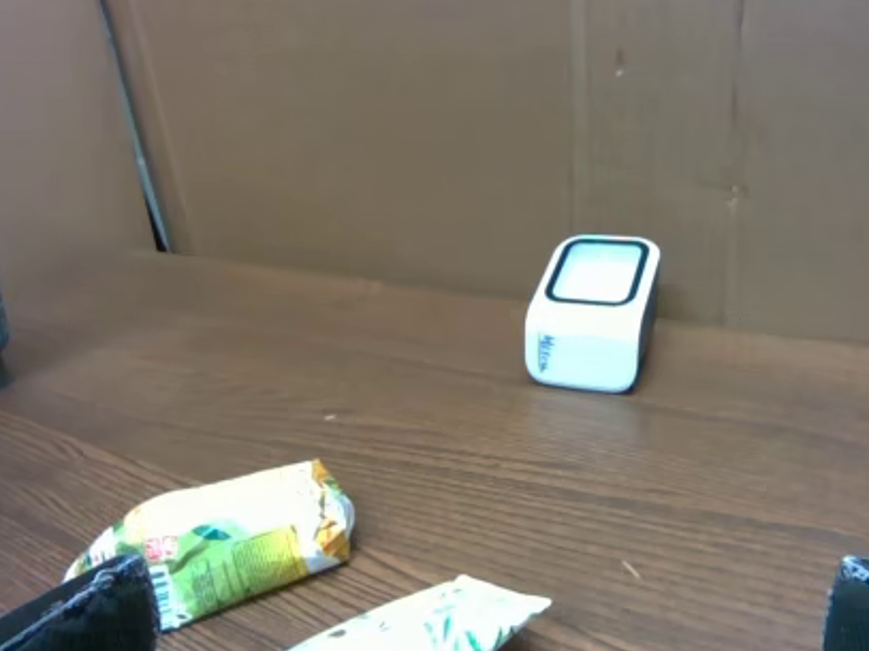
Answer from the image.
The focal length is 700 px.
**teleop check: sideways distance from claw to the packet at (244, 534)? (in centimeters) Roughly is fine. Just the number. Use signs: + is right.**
-12

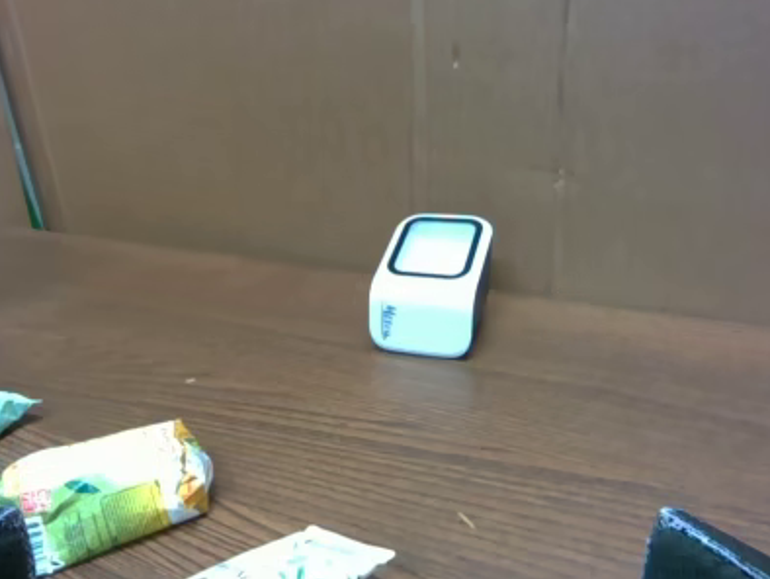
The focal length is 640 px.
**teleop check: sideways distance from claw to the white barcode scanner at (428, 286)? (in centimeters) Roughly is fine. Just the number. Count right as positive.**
7

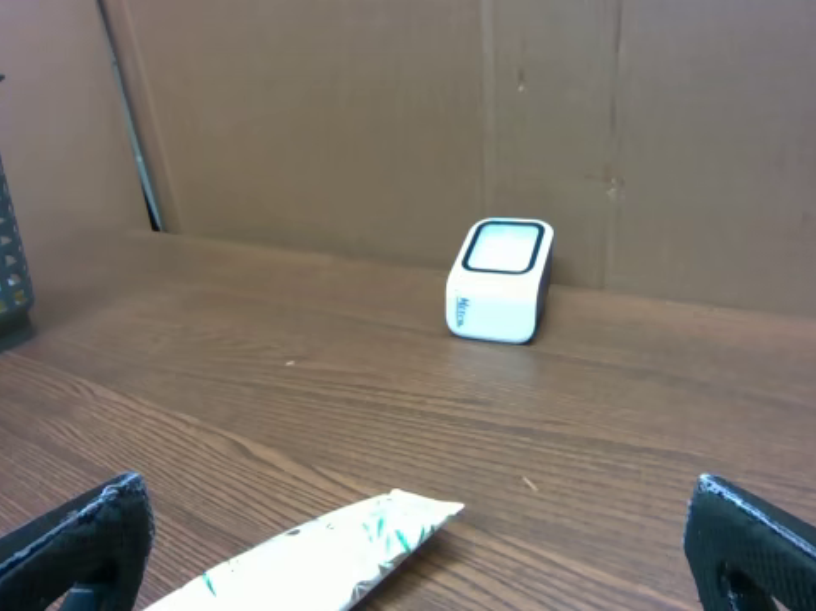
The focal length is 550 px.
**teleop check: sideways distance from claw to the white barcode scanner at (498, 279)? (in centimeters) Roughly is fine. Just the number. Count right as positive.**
7

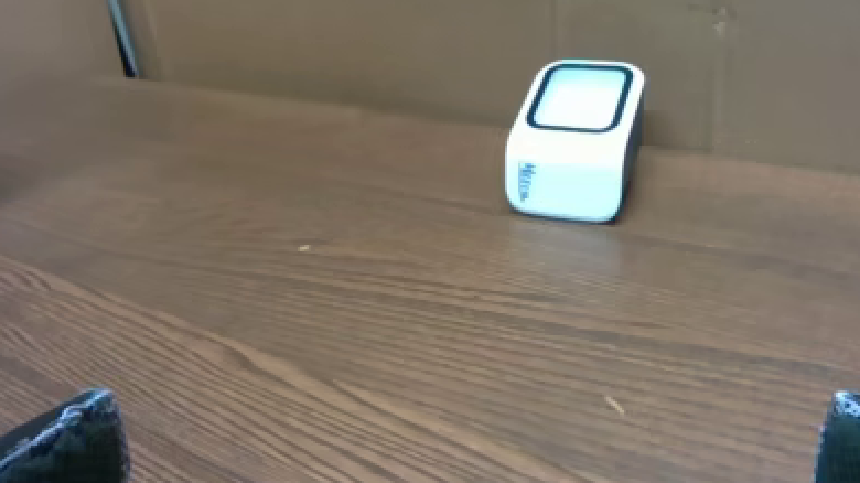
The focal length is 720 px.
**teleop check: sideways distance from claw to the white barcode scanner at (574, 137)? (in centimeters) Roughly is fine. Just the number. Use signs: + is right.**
8

